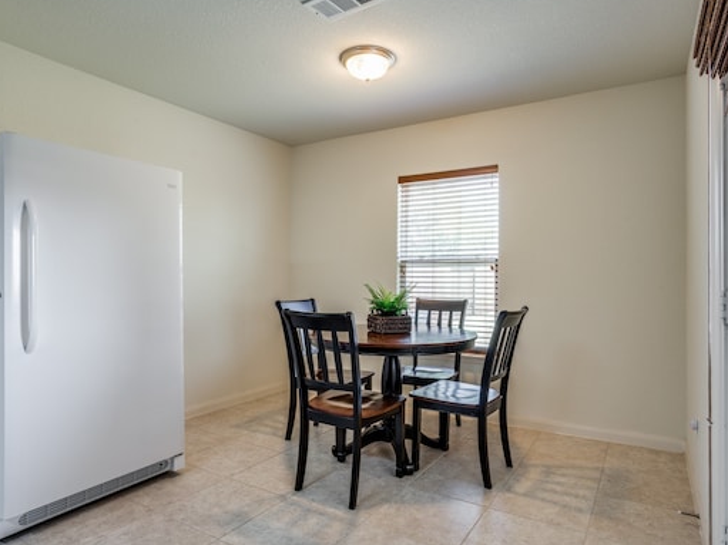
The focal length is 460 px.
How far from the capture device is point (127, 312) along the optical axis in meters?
2.39

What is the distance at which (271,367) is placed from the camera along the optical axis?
4.48 metres

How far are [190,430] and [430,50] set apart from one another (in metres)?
3.09

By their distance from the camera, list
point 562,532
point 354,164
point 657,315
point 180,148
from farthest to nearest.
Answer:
point 354,164 → point 180,148 → point 657,315 → point 562,532

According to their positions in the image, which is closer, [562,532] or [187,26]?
[562,532]

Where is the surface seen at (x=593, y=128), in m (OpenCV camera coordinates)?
(1.65, -1.03, 3.28)

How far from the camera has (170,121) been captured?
142 inches

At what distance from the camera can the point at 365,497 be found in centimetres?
236

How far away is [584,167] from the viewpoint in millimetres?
3302

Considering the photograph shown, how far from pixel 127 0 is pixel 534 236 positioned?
2.93m

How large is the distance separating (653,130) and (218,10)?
280 centimetres

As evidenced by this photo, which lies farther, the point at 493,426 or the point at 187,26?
the point at 493,426

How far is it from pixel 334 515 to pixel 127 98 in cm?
308

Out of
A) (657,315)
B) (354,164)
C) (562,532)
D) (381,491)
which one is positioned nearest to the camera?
(562,532)

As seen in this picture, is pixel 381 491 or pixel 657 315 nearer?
pixel 381 491

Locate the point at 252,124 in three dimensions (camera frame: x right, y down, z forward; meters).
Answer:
(-0.98, -1.30, 4.08)

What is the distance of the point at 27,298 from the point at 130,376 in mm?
627

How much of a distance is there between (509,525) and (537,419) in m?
1.51

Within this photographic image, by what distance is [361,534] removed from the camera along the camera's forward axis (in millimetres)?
2019

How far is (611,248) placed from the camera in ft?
10.5

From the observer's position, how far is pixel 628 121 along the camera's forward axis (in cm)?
316

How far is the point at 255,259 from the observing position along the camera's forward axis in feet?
14.4

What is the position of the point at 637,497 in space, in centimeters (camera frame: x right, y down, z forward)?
(142, 117, 233)
